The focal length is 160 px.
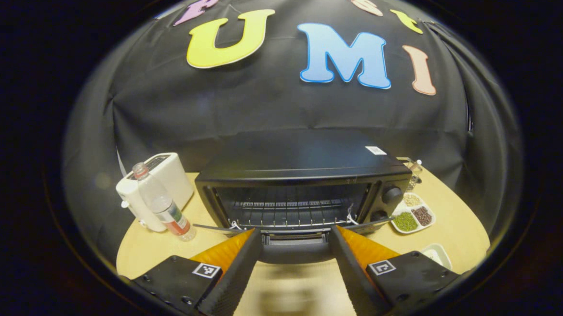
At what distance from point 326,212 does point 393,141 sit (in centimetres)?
47.0

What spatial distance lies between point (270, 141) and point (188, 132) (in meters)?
0.387

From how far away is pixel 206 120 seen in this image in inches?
19.24

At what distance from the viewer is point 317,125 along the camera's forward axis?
1.653ft

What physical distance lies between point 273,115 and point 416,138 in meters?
0.646

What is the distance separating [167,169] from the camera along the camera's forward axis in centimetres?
34.8

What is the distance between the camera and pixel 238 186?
0.196 meters

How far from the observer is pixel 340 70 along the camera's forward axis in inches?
16.33

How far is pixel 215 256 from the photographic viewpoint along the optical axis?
0.274 feet

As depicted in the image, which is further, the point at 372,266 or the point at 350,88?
the point at 350,88

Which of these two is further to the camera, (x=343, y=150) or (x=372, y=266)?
(x=343, y=150)

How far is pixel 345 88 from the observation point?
442 millimetres

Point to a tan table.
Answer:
(455, 232)

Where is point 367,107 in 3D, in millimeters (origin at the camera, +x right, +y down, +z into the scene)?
(305, -211, 465)

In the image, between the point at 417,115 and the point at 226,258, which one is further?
the point at 417,115

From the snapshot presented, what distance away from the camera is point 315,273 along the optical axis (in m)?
0.198

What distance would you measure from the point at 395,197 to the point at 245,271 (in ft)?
0.798

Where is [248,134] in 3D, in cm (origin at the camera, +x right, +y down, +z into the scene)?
(-8.2, -6.6, 37.7)
